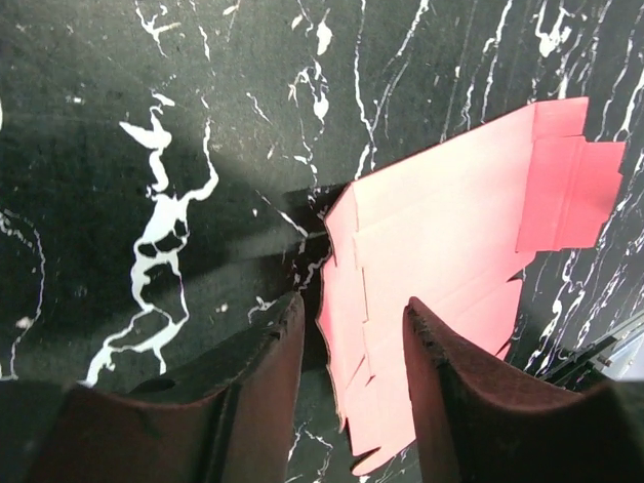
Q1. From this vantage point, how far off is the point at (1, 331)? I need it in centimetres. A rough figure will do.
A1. Looking through the camera, the point at (1, 331) is about 13 cm away.

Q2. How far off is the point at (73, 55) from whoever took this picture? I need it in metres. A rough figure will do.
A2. Measured from the camera, the point at (73, 55) is 0.11 m away.

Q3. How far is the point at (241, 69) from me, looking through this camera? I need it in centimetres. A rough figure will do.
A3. The point at (241, 69) is at a depth of 13 cm.

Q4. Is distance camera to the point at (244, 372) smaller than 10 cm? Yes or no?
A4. Yes.

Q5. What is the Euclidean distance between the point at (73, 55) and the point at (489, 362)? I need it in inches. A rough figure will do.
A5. Measured in 3D, the distance from the point at (73, 55) to the point at (489, 362) is 5 in.

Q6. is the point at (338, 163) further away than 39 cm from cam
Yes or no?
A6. No.

